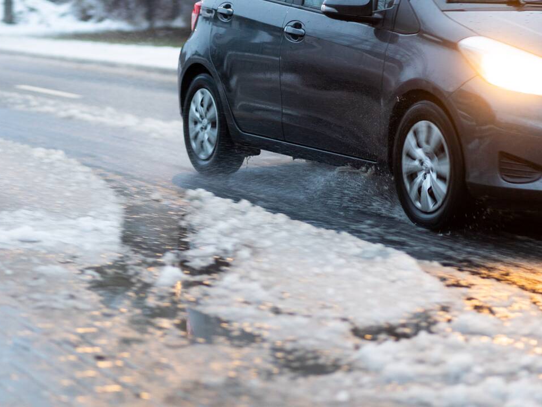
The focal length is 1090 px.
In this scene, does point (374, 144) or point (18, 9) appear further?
point (18, 9)

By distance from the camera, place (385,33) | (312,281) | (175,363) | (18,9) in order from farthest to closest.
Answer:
(18,9) → (385,33) → (312,281) → (175,363)

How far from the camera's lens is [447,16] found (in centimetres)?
571

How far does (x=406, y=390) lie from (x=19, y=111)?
894 centimetres

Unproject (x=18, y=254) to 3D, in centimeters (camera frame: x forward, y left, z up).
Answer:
(519, 120, -24)

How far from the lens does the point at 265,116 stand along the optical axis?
7000 millimetres

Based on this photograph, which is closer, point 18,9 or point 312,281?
point 312,281

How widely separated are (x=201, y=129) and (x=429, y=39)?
253 cm

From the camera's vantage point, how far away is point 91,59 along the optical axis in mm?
19818

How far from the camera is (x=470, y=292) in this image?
4588 mm

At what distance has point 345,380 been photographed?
137 inches

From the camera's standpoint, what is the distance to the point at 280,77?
22.1ft

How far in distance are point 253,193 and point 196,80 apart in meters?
1.16

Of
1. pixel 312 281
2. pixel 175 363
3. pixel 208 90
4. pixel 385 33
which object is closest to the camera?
pixel 175 363

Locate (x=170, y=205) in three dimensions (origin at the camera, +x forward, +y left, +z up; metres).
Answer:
(6.67, 0.62, -0.01)

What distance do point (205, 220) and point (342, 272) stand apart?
1.45m

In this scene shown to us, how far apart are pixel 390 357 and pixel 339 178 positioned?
3983 millimetres

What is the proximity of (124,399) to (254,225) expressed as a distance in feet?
8.96

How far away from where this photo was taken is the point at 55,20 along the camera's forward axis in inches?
1221

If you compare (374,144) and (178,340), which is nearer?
(178,340)

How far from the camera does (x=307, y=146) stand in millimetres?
6694

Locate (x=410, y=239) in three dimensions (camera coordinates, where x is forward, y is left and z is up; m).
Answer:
(5.66, -0.72, -0.19)

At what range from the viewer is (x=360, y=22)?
20.0 feet
